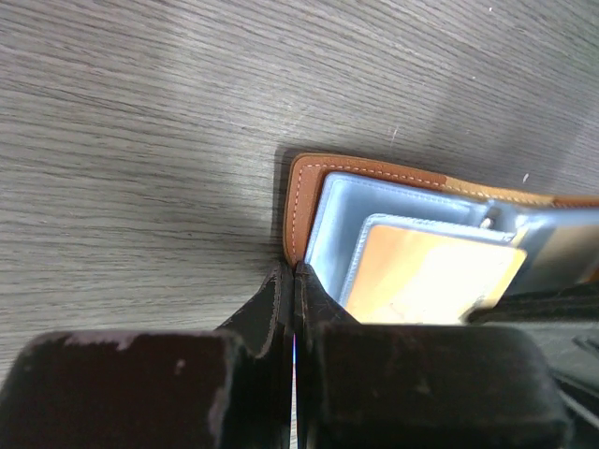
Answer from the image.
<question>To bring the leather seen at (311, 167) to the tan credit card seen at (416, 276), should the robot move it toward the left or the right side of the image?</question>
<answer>Right</answer>
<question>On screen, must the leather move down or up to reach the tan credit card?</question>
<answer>Down</answer>
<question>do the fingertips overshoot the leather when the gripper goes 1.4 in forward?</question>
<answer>Yes</answer>
